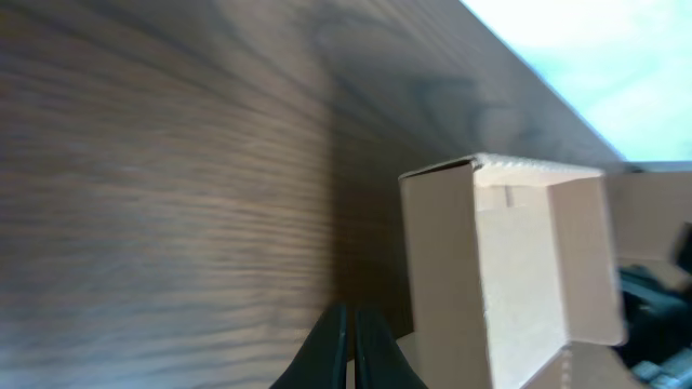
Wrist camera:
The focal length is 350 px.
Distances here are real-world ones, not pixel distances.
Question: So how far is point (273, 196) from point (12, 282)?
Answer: Approximately 11.7 cm.

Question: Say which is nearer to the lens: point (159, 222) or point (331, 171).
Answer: Point (159, 222).

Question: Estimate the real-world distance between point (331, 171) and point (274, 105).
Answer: Approximately 5.8 cm.

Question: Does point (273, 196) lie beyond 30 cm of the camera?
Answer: Nope.

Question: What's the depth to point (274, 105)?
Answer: Approximately 20.4 cm.

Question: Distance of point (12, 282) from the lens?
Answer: Approximately 13.3 cm.

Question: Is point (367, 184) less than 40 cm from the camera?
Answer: Yep.

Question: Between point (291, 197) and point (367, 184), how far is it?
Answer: Approximately 6.7 cm.

